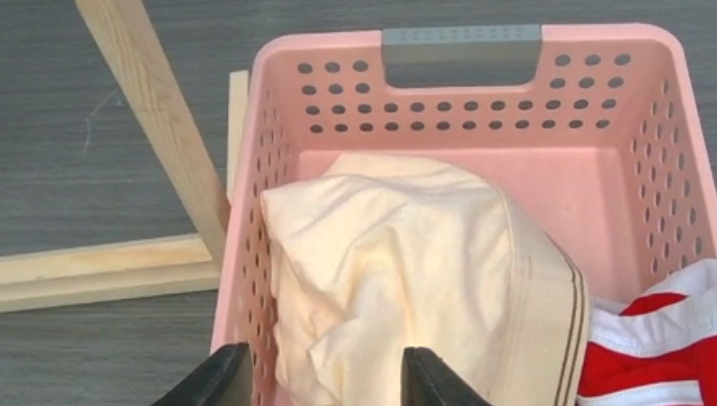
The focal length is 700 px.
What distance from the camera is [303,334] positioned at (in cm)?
31.5

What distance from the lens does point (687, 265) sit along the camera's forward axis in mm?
312

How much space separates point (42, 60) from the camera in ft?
1.641

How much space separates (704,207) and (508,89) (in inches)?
4.91

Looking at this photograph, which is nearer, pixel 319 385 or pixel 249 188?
pixel 319 385

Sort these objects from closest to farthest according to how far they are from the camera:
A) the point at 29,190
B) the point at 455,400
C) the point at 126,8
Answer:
1. the point at 455,400
2. the point at 126,8
3. the point at 29,190

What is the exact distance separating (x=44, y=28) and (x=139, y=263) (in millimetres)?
261

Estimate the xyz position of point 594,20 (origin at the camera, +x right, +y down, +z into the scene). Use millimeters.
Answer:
(155, -119, 478)

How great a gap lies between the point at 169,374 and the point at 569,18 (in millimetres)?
344

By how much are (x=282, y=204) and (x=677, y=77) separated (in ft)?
0.638

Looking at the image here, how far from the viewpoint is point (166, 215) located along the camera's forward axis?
421mm

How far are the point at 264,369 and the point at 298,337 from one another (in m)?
0.035

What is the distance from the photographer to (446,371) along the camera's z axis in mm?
123

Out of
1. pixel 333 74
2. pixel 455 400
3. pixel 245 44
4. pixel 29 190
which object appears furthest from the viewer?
pixel 245 44

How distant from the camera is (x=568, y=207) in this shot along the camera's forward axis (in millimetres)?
398

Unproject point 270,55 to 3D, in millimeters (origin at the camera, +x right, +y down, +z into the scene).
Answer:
(-46, -75, 368)

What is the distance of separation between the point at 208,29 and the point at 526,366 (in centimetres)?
33.9

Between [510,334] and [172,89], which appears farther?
[510,334]

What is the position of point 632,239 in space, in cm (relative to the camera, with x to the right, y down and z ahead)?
(14.9, 2.1, 38.2)

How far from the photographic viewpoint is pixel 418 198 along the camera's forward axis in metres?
0.306

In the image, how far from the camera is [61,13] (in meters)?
0.525

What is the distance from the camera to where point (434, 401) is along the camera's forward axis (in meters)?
0.105

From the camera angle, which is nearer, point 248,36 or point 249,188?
point 249,188
